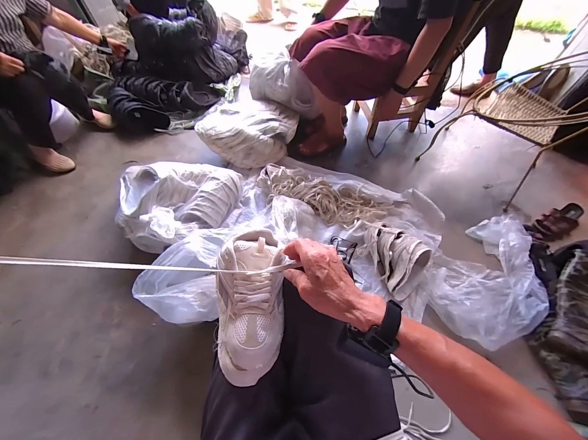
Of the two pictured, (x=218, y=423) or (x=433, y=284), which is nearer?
(x=218, y=423)

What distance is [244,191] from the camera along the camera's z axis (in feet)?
3.785

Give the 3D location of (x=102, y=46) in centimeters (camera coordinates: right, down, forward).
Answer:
(-106.5, -96.9, 141.5)

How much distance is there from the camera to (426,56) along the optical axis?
89.5 cm

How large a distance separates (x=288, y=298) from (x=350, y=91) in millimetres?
979

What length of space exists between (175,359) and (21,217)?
923mm

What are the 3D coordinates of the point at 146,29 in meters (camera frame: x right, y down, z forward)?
(-0.806, -1.041, 1.386)

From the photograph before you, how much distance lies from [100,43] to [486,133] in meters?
2.191

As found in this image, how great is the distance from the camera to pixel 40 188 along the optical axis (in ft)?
3.804

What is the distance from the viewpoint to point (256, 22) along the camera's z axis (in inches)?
88.46

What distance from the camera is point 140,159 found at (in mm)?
1340

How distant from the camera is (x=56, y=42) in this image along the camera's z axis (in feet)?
5.354

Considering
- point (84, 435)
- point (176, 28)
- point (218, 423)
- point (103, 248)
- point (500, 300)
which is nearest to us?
point (218, 423)

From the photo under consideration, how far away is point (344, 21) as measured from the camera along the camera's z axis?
1.002 meters

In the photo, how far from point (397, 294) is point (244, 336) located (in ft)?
2.285

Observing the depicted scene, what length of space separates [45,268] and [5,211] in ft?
1.250

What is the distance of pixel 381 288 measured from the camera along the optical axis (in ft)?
3.072

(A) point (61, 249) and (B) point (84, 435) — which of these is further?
(A) point (61, 249)

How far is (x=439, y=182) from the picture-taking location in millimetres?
1195

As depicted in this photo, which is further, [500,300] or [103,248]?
[103,248]

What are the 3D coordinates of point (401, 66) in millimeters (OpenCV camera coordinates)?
(410, -583, 965)

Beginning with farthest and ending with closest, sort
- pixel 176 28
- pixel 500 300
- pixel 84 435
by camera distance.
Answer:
pixel 176 28 → pixel 500 300 → pixel 84 435

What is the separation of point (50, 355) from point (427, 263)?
132.9cm
